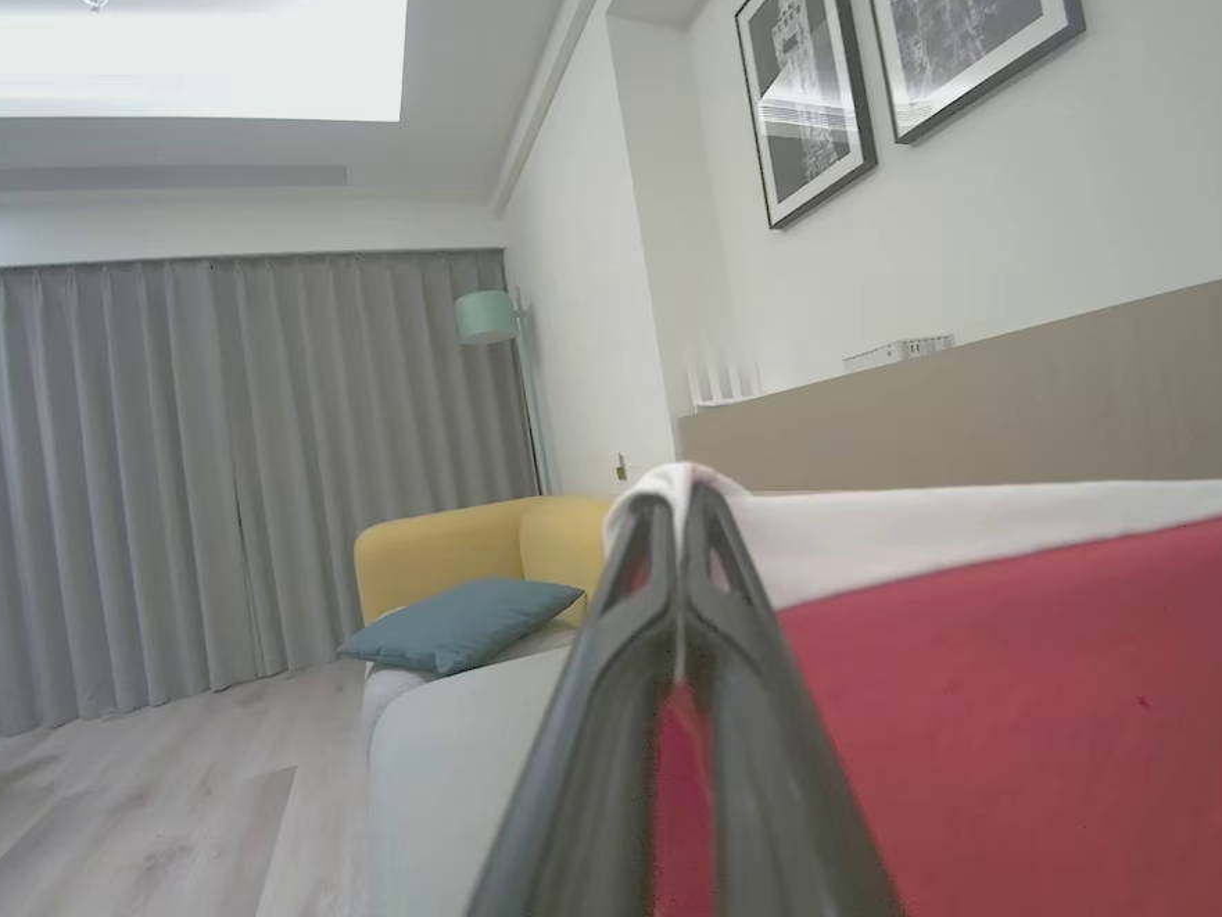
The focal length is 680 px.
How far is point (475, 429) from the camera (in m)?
3.758
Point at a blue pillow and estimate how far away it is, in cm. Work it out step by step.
Position in the image: (459, 619)
Opposite edges: (373, 664), (567, 586)
Apparent size = √((567 − 373)² + (664 − 586)²) = 209 px
Actual size ≈ 52.9 cm
Depth = focal length × actual size / apparent size = 680 × 52.9 / 209 = 172.1 cm
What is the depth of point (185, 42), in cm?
229.6
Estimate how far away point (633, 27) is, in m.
2.131
